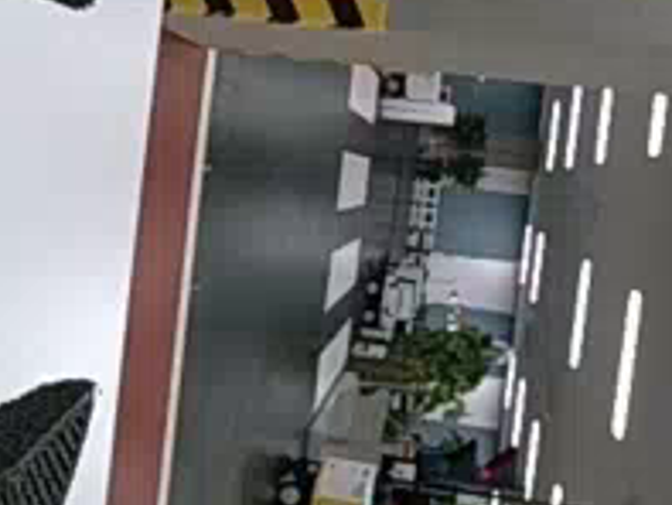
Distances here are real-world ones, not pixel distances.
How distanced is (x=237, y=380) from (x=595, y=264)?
5.084 meters

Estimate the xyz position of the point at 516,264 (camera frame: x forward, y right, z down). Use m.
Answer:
(11.317, 2.800, 0.175)

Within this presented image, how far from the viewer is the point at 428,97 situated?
9030mm

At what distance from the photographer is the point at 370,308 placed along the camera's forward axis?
381.10 inches

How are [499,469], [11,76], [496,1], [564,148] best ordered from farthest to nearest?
[564,148]
[499,469]
[496,1]
[11,76]

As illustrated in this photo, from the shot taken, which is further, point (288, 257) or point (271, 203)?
point (288, 257)

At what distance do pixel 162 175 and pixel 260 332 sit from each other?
77.97 inches

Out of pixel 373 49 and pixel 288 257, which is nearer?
pixel 373 49

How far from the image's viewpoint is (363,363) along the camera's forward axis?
885.9 cm

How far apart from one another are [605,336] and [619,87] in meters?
5.125

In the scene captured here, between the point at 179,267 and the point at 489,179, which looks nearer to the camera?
the point at 179,267

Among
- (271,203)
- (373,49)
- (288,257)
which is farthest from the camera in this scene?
(288,257)

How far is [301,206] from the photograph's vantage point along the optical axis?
530.9 cm

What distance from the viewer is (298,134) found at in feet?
16.236

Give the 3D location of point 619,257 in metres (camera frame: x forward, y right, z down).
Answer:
(6.960, 2.726, 0.048)

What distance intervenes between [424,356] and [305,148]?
471.1 centimetres

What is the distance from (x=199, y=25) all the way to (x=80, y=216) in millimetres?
1996

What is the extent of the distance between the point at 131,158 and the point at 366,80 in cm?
722.1

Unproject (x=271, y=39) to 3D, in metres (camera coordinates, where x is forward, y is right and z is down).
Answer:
(2.429, -0.214, -0.711)

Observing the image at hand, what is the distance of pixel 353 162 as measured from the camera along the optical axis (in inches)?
290.56

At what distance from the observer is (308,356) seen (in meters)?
6.354

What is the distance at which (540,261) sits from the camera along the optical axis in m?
10.231

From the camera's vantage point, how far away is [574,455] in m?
8.062
